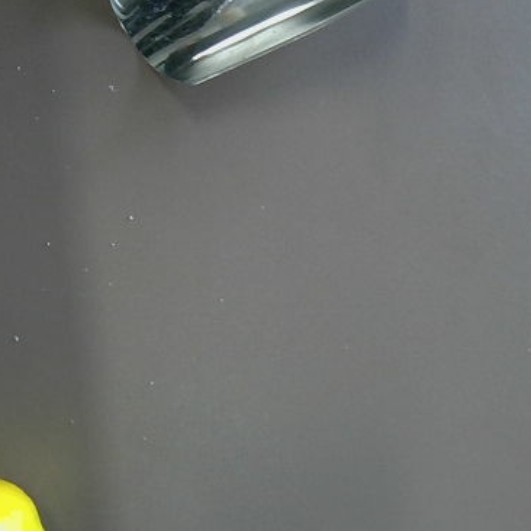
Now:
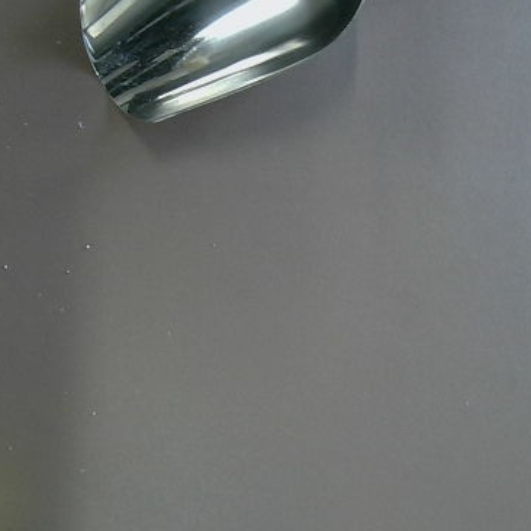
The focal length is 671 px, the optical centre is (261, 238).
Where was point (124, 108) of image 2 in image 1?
[159, 68]
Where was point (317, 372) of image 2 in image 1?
[375, 329]
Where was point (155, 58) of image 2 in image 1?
[189, 11]
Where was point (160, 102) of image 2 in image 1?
[197, 62]
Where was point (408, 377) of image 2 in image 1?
[469, 330]
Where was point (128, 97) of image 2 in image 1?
[162, 57]
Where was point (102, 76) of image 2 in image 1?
[131, 33]
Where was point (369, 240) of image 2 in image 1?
[426, 191]
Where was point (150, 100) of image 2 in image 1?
[186, 61]
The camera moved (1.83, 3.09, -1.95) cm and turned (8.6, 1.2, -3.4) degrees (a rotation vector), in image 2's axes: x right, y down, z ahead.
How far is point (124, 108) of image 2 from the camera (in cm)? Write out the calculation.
Match in image 1: (159, 68)
Lens distortion: small
With the camera's turn undone = (159, 68) rotated by (-8.6, -1.2, 3.4) degrees = (155, 166)
Disparity in y = 166 − 108 = 58 px
Pixels from centre = 166 − 238 = -72 px
Depth = (focal length × move down − pixels from centre × move ahead) / disparity = (671 × 3.09 − (-72) × (-1.95)) / 58 = (2073.39 − 140.4) / 58 = 1932.99 / 58 = 33.3 cm
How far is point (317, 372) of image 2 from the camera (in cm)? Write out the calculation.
Match in image 1: (375, 329)
Lens distortion: small
With the camera's turn undone = (375, 329) rotated by (-8.6, -1.2, 3.4) degrees = (355, 440)
Disparity in y = 440 − 372 = 68 px
Pixels from centre = 440 − 238 = 202 px
Depth = (focal length × move down − pixels from centre × move ahead) / disparity = (671 × 3.09 − 202 × (-1.95)) / 68 = (2073.39 − (-393.9)) / 68 = 2467.29 / 68 = 36.3 cm
